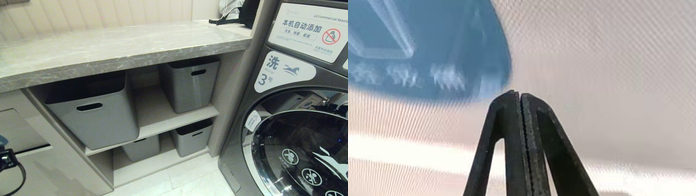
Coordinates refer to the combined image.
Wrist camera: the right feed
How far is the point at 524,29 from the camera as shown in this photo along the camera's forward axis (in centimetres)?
12.5

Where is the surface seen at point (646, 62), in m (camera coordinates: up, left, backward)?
(0.010, -0.036, -0.124)

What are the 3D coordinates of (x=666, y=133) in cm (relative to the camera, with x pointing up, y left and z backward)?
(-1.3, -5.2, -15.3)

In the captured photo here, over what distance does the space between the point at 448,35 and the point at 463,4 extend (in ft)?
0.049

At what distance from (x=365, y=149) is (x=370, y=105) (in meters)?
0.053

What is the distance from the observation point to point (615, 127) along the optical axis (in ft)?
0.514

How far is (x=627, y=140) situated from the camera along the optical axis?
0.162 meters

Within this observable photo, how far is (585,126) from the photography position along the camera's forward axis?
16.1 centimetres

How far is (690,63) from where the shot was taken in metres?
0.121

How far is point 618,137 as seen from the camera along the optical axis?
162 mm

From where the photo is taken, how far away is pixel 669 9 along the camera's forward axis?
0.108 meters

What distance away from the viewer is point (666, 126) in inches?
5.87

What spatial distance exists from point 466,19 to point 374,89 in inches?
2.75

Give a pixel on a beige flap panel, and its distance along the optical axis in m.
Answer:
[646,18], 0.112 m

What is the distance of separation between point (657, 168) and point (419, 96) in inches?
4.15
